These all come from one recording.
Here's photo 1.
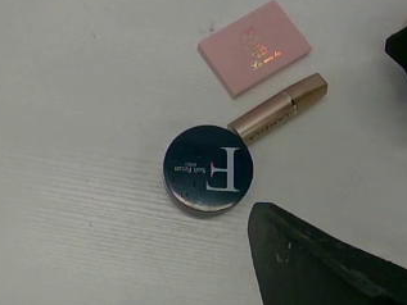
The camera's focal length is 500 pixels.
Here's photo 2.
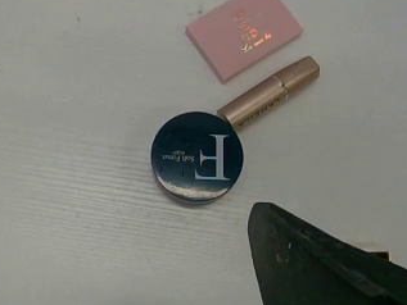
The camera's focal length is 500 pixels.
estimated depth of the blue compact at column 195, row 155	0.346 metres.
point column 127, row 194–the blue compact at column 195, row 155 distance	0.058 metres.
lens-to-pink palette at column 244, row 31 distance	0.389 metres.
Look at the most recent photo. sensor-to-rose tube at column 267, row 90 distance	0.370 metres.
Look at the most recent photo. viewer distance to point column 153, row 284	0.348 metres.
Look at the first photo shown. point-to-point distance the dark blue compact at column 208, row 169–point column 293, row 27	0.141 metres.
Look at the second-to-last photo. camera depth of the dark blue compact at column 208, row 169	0.357 metres.
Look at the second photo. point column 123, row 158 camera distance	0.365 metres.
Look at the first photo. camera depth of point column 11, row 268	0.348 metres.
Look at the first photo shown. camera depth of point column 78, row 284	0.351 metres.
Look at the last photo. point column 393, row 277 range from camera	0.095 metres.
